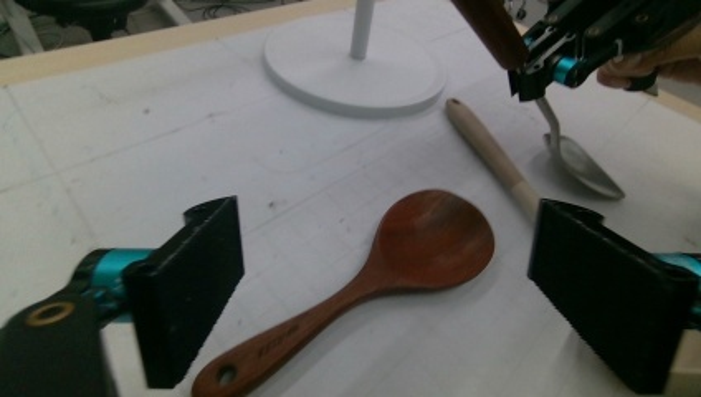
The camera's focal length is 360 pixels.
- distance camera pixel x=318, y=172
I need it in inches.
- 11.5 in
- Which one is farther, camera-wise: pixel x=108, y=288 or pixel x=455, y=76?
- pixel x=455, y=76
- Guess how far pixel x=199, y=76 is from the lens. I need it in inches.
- 14.1 in
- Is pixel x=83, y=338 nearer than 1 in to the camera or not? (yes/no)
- no
